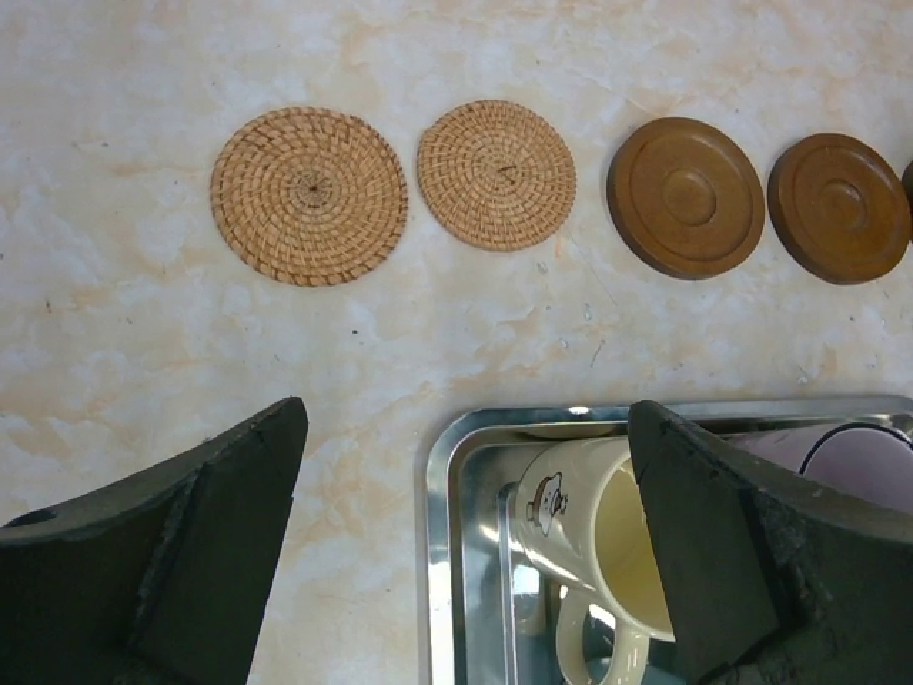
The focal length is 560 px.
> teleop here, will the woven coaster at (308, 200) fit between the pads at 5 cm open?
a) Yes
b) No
b)
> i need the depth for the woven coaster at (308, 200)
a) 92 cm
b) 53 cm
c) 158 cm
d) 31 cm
d)
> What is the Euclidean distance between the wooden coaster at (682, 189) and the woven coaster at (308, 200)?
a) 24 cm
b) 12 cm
a)
